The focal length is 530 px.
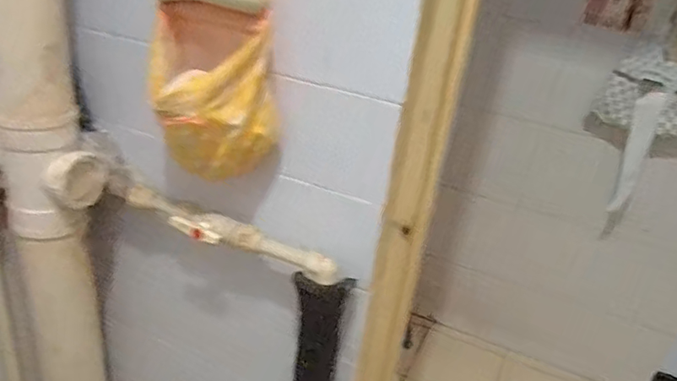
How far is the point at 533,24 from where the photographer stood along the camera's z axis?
1701 mm

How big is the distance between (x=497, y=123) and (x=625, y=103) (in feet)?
1.466

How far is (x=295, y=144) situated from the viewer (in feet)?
2.725

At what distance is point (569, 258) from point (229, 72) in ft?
5.140

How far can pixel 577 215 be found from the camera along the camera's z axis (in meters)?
1.817

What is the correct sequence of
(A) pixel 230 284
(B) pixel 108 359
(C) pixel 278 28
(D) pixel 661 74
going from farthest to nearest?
(D) pixel 661 74 > (B) pixel 108 359 > (A) pixel 230 284 > (C) pixel 278 28

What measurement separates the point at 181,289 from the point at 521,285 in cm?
133.9

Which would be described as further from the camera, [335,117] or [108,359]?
[108,359]

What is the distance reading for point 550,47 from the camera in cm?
168.8

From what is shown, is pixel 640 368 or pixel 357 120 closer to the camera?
pixel 357 120

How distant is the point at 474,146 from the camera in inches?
76.20

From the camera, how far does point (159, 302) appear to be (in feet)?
3.580

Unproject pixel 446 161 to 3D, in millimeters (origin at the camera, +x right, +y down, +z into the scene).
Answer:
(408, -108, 2000)

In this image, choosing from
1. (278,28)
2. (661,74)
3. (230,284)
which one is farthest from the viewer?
(661,74)

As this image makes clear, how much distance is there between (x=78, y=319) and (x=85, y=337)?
0.159 ft

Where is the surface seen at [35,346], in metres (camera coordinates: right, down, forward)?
(-0.617, 0.318, 1.077)

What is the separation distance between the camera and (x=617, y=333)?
6.257 feet

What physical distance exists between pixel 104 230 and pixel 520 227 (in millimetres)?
1401

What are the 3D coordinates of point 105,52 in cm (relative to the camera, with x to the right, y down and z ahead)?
(-37.8, -22.2, 86.7)

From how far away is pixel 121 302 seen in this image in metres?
1.114

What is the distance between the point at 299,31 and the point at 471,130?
4.327 feet

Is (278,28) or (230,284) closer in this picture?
(278,28)

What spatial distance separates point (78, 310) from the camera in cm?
109.6
